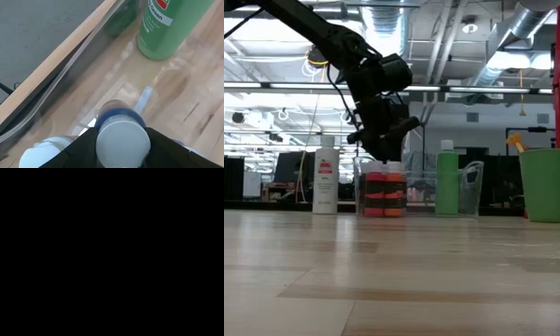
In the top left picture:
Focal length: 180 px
Prompt: how much to nudge the hand left or right for the white cap at <122, 137>
Answer in cm.
Response: left: 0.3

